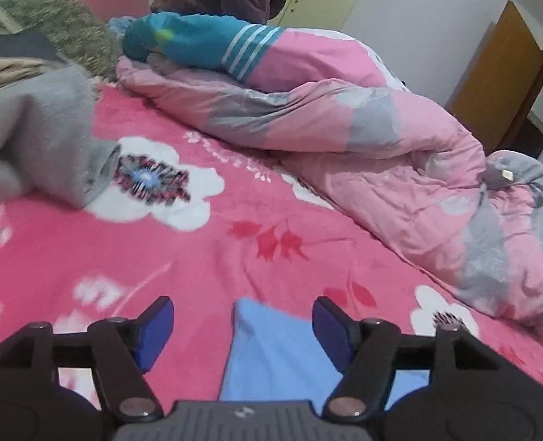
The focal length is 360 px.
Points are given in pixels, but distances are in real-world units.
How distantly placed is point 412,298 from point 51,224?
0.579 m

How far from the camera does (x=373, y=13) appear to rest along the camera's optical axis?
219.3cm

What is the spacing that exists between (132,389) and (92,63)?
0.834 m

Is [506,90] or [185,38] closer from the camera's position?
[185,38]

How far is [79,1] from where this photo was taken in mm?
646

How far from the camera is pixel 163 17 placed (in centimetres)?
74.4

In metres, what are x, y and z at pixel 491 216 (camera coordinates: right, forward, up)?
(0.584, 0.810, 0.011)

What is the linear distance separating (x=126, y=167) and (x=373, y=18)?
241.8 cm

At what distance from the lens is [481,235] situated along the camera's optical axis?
75.7 cm

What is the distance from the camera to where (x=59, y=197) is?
33.6cm

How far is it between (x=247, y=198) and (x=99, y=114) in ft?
1.005

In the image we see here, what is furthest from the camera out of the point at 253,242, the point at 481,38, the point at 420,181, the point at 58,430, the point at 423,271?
the point at 481,38

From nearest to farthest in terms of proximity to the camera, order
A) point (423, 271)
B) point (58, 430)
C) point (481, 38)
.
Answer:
point (58, 430) < point (423, 271) < point (481, 38)

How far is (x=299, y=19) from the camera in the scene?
6.302ft

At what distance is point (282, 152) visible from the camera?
2.670ft

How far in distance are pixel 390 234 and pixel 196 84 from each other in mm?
527

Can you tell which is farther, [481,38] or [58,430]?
[481,38]

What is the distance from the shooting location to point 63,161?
0.310m

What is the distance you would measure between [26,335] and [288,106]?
68.5 cm

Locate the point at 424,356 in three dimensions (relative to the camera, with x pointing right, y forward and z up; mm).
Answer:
(44, 89, -38)

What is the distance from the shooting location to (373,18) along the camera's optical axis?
2.207 metres

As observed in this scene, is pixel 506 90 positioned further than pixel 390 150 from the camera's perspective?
Yes

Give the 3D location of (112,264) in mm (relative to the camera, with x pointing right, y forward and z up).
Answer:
(-153, 319, -43)
